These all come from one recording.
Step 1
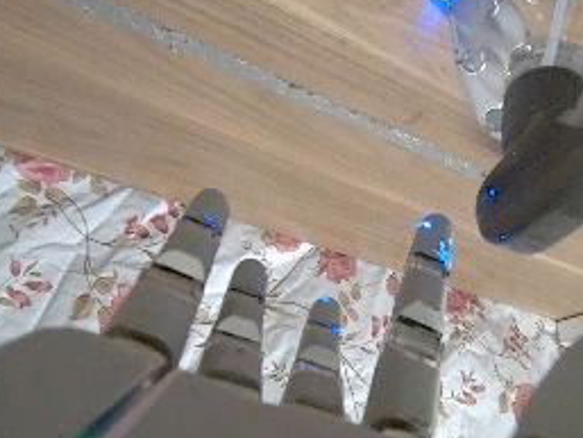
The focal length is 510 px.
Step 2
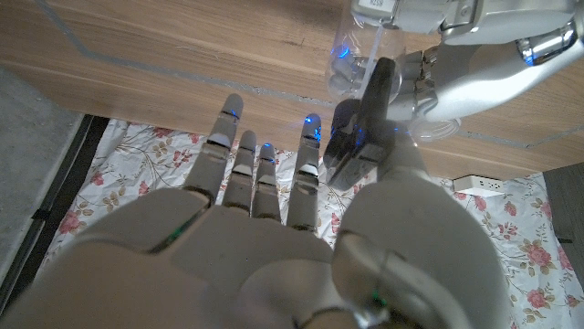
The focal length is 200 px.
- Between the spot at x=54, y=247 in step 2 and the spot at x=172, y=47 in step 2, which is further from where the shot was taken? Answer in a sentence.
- Between the spot at x=54, y=247 in step 2 and the spot at x=172, y=47 in step 2, the one that lies farther from the camera is the spot at x=54, y=247 in step 2.
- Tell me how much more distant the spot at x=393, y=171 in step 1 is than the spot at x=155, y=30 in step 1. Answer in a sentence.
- The offset in depth of the spot at x=393, y=171 in step 1 relative to the spot at x=155, y=30 in step 1 is 11.1cm.
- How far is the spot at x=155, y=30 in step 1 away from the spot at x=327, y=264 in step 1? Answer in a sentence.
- The real-world distance between the spot at x=155, y=30 in step 1 and the spot at x=327, y=264 in step 1 is approximately 38.1cm.
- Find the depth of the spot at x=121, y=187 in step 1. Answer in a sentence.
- Looking through the camera, the spot at x=121, y=187 in step 1 is about 64.9cm away.
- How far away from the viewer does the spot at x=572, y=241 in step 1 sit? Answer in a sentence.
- The photo places the spot at x=572, y=241 in step 1 at a depth of 61.8cm.
